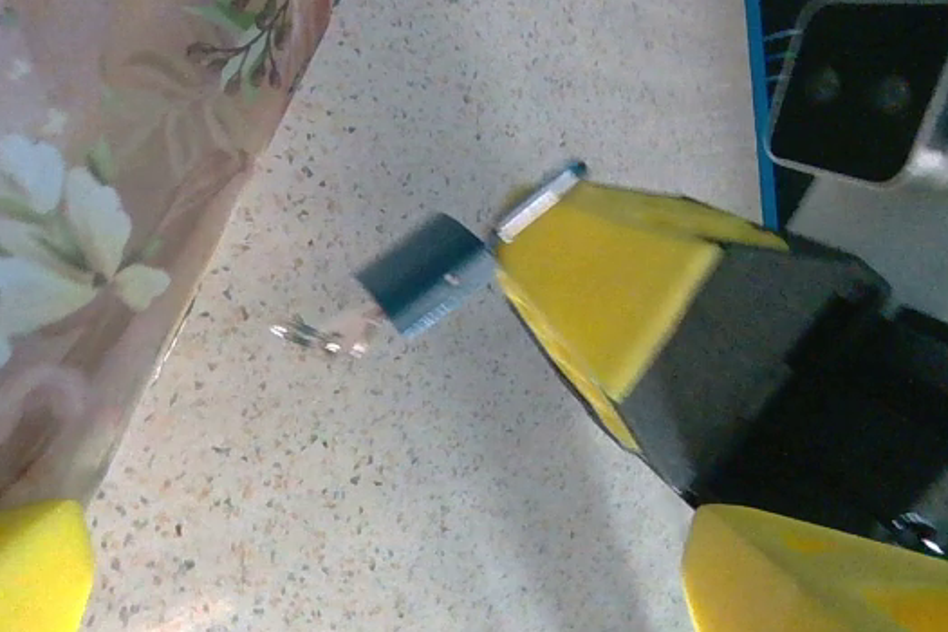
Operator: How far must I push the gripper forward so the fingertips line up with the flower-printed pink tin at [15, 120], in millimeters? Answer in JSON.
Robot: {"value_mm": 34}
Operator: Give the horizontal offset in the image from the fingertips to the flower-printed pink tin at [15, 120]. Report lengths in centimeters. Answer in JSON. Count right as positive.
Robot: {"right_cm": -5.5}
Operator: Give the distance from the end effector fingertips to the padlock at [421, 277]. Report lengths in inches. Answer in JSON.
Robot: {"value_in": 2.4}
